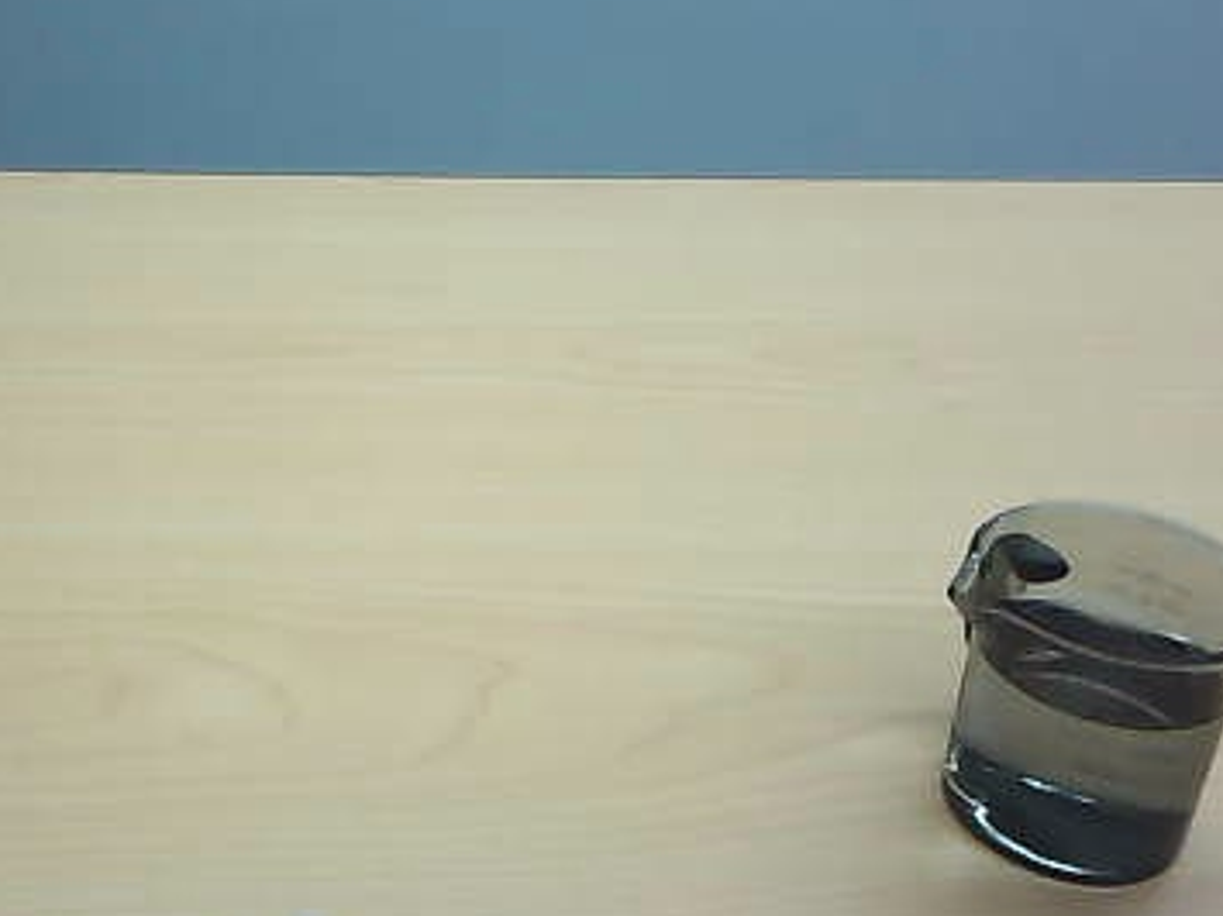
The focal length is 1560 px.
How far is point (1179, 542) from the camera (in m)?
0.335
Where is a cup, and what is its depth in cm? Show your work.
Location: (1117, 621)
Opposite edges: (1003, 852), (1157, 517)
Size in the image = √((1157 - 1003)² + (852 - 517)²) = 369 px
Physical size ≈ 7.9 cm
Distance = focal length · physical size / size in the image = 1560 · 7.9 / 369 = 33.4 cm
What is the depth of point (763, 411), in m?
0.516
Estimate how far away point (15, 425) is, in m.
0.499
